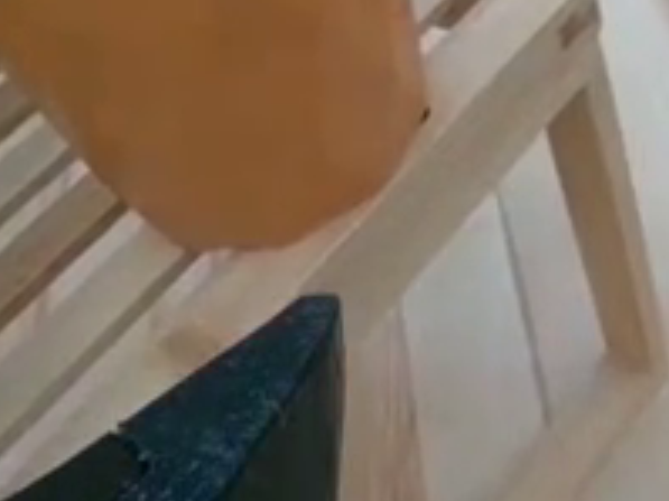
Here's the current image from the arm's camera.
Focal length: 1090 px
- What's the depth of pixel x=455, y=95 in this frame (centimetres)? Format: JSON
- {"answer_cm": 23.7}
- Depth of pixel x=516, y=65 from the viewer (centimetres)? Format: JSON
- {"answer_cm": 24.1}
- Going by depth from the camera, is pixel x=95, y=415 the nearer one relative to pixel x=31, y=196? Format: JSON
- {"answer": true}
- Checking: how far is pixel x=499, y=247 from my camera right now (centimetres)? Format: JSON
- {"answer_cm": 43.0}
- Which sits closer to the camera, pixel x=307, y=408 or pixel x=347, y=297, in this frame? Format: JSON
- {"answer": "pixel x=307, y=408"}
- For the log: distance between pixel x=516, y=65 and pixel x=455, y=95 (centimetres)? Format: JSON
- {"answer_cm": 1.7}
